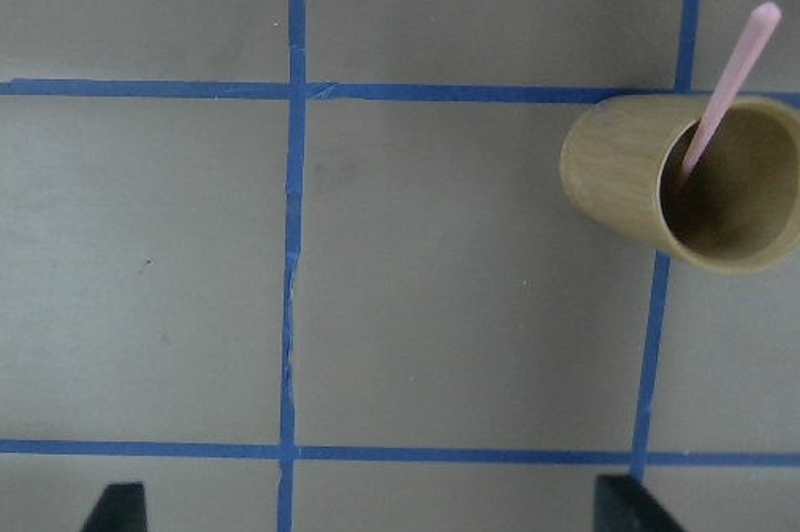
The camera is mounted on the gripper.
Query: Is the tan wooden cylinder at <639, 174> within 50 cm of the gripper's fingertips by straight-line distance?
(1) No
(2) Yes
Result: (2)
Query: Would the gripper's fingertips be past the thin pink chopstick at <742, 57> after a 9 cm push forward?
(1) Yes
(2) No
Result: (2)
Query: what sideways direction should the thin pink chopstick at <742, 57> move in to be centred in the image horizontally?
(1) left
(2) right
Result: (1)
